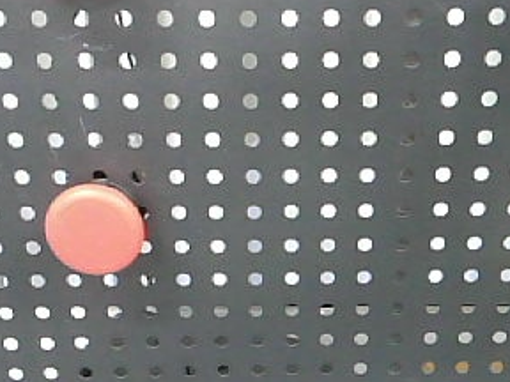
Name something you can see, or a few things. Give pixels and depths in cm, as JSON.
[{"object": "black perforated pegboard panel", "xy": [234, 320], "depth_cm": 39.2}]
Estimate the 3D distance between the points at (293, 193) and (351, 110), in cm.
4.2
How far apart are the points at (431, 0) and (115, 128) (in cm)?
13.3
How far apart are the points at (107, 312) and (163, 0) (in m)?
0.14
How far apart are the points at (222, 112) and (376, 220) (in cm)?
7.9
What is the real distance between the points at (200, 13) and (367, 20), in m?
0.06
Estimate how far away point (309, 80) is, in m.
0.34
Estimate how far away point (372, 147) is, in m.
0.36
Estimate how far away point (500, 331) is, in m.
0.39
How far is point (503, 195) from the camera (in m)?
0.36
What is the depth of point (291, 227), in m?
0.37
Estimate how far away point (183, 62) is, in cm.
34.0
